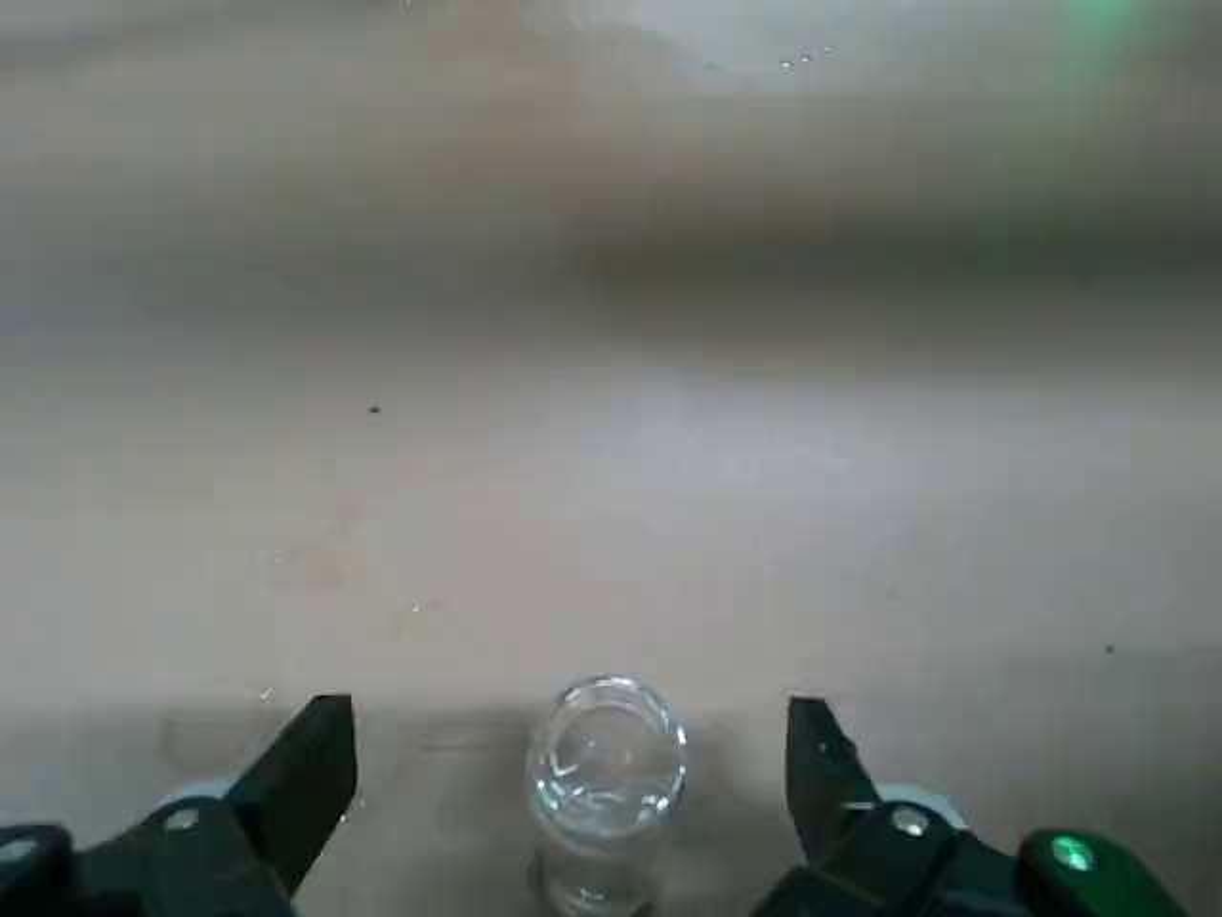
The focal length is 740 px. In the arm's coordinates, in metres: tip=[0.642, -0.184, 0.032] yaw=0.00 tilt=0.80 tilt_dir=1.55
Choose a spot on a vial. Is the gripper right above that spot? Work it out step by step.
Vial: at (608, 753)
Where the gripper would land: (580, 755)
Gap right in the image ≈ 0.007 m
Gap up in the image ≈ -0.018 m
Image right, in the arm's axes = (cos(yaw), sin(yaw)) = (cos(0.00), sin(0.00)) = (1.000, 0.000)
Image up, in the arm's axes = (-sin(yaw), cos(yaw)) = (0.000, 1.000)
Move = gap right * image right + gap up * image up = 0.007 * (1.000, 0.000) + (-0.018) * (0.000, 1.000) = (0.007, -0.018) m
New position = tip + move = (0.642, -0.184) + (0.007, -0.018) = (0.649, -0.202) m
Distance to move = sqrt(0.007^2 + (-0.018)^2) = 0.019 m
Lined up (within 0.02 m)? 0.019 < 0.02, so yes
